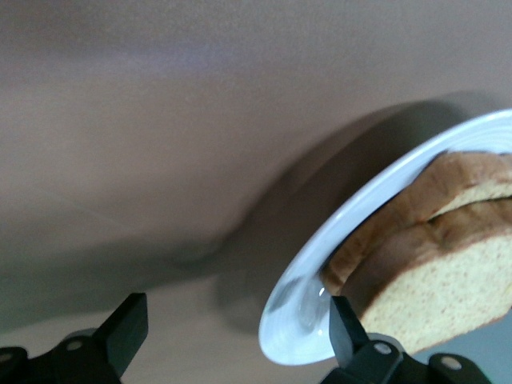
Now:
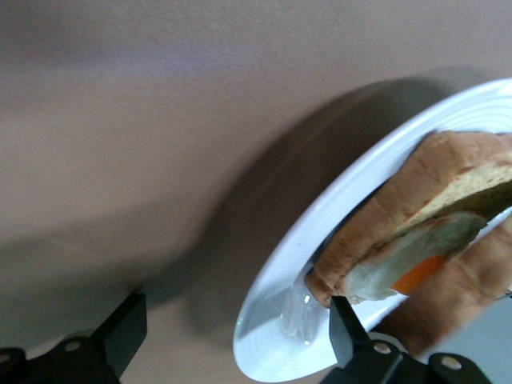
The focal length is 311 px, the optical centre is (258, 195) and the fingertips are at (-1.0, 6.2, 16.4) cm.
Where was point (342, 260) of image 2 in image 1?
[356, 257]
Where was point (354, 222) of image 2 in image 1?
[370, 225]
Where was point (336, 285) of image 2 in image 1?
[348, 279]
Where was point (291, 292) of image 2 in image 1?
[308, 285]
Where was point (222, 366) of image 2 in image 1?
[242, 351]
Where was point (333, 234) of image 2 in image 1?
[351, 234]
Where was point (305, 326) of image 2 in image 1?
[318, 317]
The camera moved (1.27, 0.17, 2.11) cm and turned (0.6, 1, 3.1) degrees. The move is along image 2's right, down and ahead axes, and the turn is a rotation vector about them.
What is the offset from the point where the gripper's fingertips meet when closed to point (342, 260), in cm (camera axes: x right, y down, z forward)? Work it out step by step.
In image 1: (356, 257)
Lens distortion: small
Without the rotation = (356, 257) rotated by (-0.6, -1, -3.1) degrees = (354, 255)
Shift in x = 354 - 342 = 12 px
Pixels from centre = 354 - 258 = 96 px
Depth = (focal length · move right - pixels from centre · move ahead) / shift = (311 · 1.27 - 96 · 2.11) / 12 = (394.97 - 202.56) / 12 = 192.41 / 12 = 16.0 cm
Right of the camera = (x - centre x) · depth / focal length = (342 - 258) · 16.0 / 311 = 4.3 cm
Down from the camera = (y - centre y) · depth / focal length = (260 - 195) · 16.0 / 311 = 3.3 cm
From the fingertips = (right, down, depth) - fingertips = (4.3, 3.3, 16.0) - (-1.0, 6.2, 16.4) = (5.3, -2.9, -0.4) cm
Between the fingers? no
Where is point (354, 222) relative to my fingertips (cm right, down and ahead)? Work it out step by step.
In image 1: (370, 225)
Lens distortion: small
Without the rotation = (370, 225) rotated by (-0.6, -1, -3.1) degrees = (366, 222)
Shift in x = 366 - 354 = 12 px
Pixels from centre = 366 - 258 = 108 px
Depth = (focal length · move right - pixels from centre · move ahead) / shift = (311 · 1.27 - 108 · 2.11) / 12 = (394.97 - 227.88) / 12 = 167.09 / 12 = 13.9 cm
Right of the camera = (x - centre x) · depth / focal length = (354 - 258) · 13.9 / 311 = 4.3 cm
Down from the camera = (y - centre y) · depth / focal length = (222 - 195) · 13.9 / 311 = 1.2 cm
From the fingertips = (right, down, depth) - fingertips = (4.3, 1.2, 13.9) - (-1.0, 6.2, 16.4) = (5.3, -5.0, -2.5) cm
Between the fingers? no
